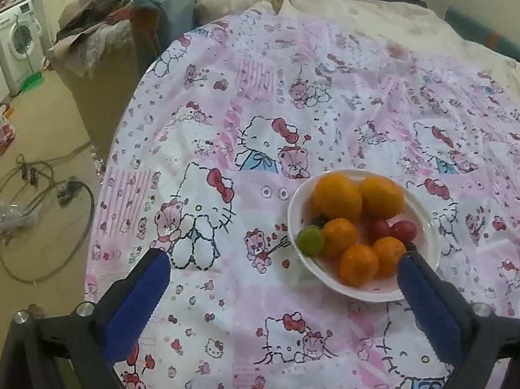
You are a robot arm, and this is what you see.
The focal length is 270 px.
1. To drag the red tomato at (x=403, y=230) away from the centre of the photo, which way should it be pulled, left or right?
right
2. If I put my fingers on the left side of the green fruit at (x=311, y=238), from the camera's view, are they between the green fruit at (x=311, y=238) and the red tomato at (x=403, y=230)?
no
